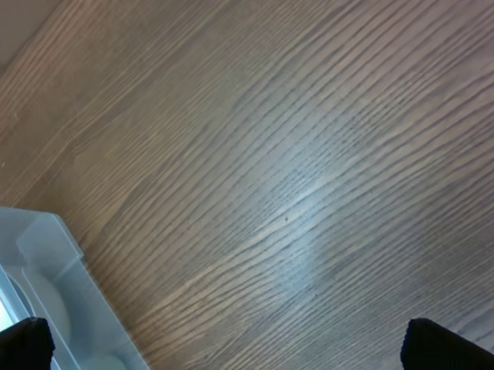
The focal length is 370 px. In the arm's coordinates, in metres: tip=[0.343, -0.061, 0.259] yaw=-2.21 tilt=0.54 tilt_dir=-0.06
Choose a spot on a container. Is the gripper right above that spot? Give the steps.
Container: pixel (13, 241)
Where the gripper would land: (313, 245)
Offset right in the image ≈ -0.290 m
Offset up in the image ≈ 0.001 m
Image right, in the arm's axes = (cos(yaw), sin(yaw)) = (cos(-2.21), sin(-2.21)) = (-0.597, -0.803)
Image up, in the arm's axes = (-sin(yaw), cos(yaw)) = (0.803, -0.597)
Move = offset right × image right + offset up × image up = -0.290 × (-0.597, -0.803) + 0.001 × (0.803, -0.597) = (0.174, 0.232) m
Target = tip + move = (0.343, -0.061) + (0.174, 0.232) = (0.517, 0.171) m
Length of the move = √(0.174² + 0.232²) = 0.290 m
Lined up (within 0.02 m)? 0.290 ≥ 0.02, so no
